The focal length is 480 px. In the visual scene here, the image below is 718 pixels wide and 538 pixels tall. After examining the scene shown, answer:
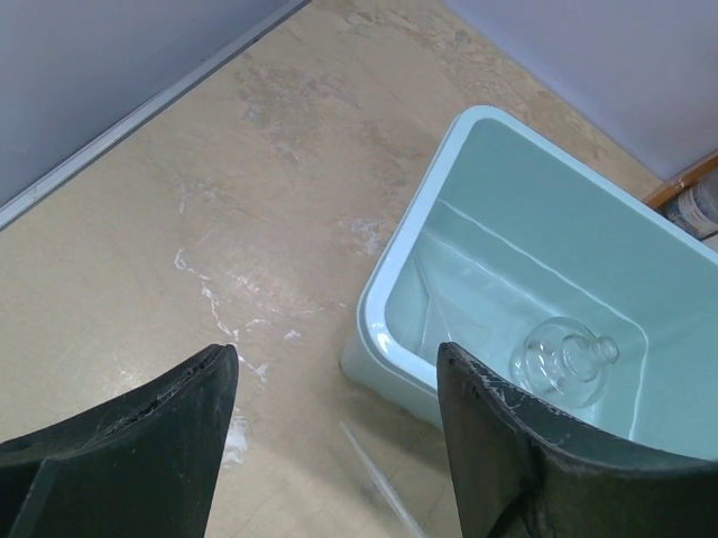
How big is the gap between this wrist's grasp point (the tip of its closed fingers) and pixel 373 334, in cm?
10.7

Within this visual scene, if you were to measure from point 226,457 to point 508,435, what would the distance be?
1.009 ft

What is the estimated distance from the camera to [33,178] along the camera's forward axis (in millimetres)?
408

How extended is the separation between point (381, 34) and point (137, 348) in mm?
430

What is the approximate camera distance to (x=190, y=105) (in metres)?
0.44

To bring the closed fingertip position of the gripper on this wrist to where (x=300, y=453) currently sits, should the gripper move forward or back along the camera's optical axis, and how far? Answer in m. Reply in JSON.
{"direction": "forward", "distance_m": 0.211}

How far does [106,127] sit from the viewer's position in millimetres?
447

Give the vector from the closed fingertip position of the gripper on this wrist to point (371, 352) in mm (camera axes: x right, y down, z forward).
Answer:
(14, 19, 108)

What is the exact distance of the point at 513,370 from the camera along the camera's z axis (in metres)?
0.44

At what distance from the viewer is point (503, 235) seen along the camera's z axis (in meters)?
0.44

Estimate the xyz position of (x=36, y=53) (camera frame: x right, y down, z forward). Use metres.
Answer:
(-0.226, -0.151, 0.336)

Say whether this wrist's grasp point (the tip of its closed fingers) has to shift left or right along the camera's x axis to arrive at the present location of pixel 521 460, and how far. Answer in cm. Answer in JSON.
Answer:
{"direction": "right", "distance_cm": 3.2}

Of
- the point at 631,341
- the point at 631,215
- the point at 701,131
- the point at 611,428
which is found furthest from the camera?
the point at 701,131

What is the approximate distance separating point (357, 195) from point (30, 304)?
0.28 m

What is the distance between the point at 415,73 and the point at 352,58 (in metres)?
0.07

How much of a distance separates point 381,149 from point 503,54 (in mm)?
250

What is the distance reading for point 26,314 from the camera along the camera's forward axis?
0.34 m

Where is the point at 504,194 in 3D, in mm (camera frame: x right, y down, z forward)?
(121, -62, 401)

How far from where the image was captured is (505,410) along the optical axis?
9.1 centimetres

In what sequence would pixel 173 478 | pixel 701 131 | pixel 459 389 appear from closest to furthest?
pixel 173 478, pixel 459 389, pixel 701 131

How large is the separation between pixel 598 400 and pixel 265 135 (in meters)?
0.40

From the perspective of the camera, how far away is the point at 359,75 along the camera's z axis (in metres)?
0.52

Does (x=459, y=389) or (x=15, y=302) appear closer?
(x=459, y=389)

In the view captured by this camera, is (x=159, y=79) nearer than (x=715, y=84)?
Yes

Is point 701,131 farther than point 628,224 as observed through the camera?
Yes

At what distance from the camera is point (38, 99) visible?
0.36 m

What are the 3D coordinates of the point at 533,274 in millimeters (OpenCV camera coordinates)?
(169, 5, 467)
